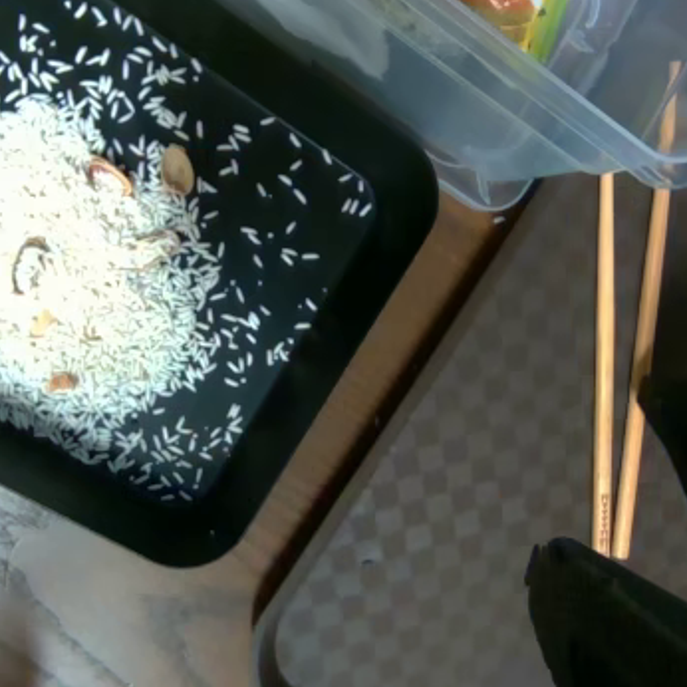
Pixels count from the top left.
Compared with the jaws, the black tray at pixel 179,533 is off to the left.
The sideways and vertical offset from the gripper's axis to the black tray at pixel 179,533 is 1.2 inches to the left and 4.5 inches down.
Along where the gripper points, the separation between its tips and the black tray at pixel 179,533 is 5.3 inches.
